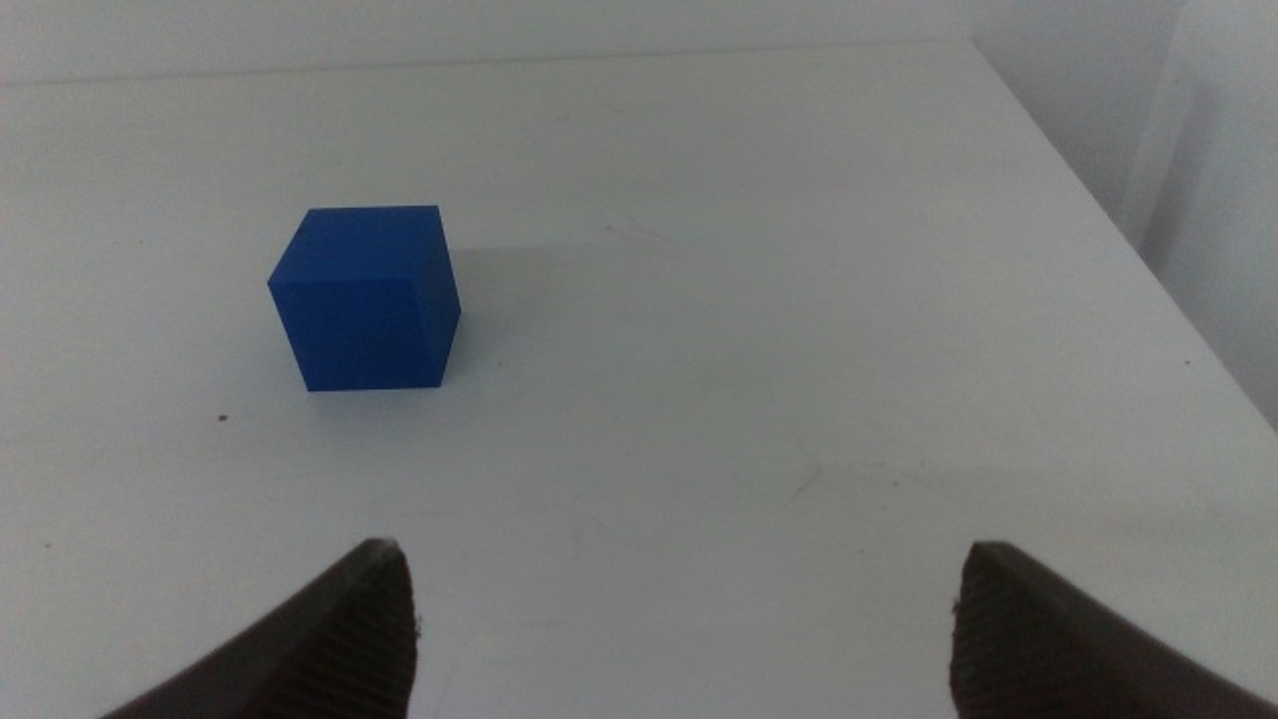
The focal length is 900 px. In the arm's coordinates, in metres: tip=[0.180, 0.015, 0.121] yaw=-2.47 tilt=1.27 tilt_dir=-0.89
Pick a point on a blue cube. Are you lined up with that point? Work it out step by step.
Blue cube: at (368, 296)
Spot straight below the gripper: below the picture
Gap right in the picture ~ -0.106 m
Gap up in the picture ~ 0.191 m
Picture right, in the arm's axes = (cos(yaw), sin(yaw)) = (cos(-2.47), sin(-2.47)) = (-0.783, -0.622)
Picture up, in the arm's axes = (-sin(yaw), cos(yaw)) = (0.622, -0.783)
Move = gap right * picture right + gap up * picture up = -0.106 * (-0.783, -0.622) + 0.191 * (0.622, -0.783) = (0.202, -0.084) m
Goal = tip + move = (0.180, 0.015) + (0.202, -0.084) = (0.382, -0.069) m
Distance to move = sqrt(0.202**2 + (-0.084)**2) = 0.219 m
Lined up (within 0.02 m)? 0.219 >= 0.02, so no
